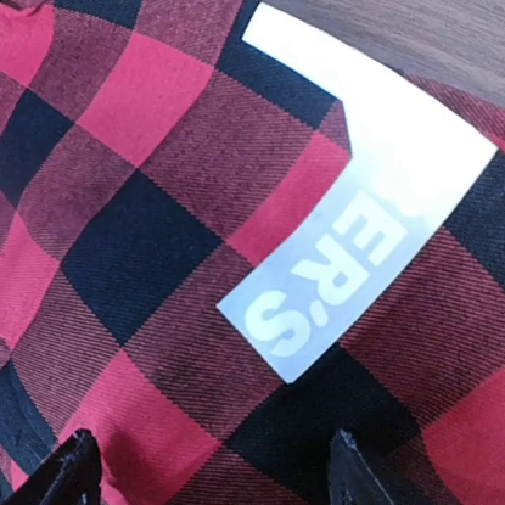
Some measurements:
(1) How much does the wrist need to advance for the fingertips to be even with the flannel at pixel (76, 160)? Roughly is fine. Don't use digits.
Solution: sixty-seven millimetres
(2) How far must I translate sideways so my jaws align with the label at pixel (419, 157)? Roughly is fine. Don't use digits.
Solution: forty-eight millimetres right
(3) To point the jaws dead-on at the flannel at pixel (76, 160), how much should they move horizontally and vertically in the end effector's frame? Roughly is fine. Don't use digits.
Solution: forty-six millimetres left and fifty-seven millimetres up
(4) What's the approach distance from the fingertips to the label at pixel (419, 157)? Roughly is fine. Don't use digits.
Solution: twenty-six millimetres
